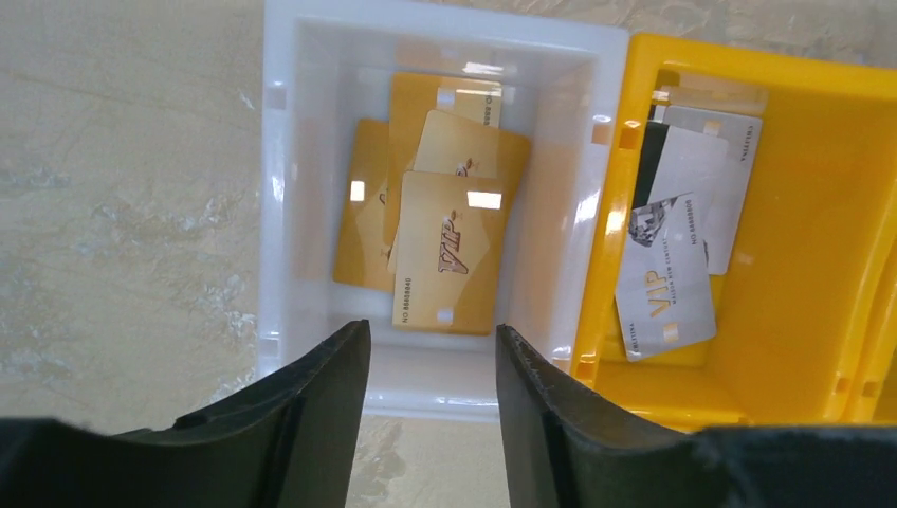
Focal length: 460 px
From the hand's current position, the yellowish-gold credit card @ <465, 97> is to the right.
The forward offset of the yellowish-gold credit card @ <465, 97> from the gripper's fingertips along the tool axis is 13 cm.
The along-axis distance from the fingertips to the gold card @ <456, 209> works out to 9 cm.
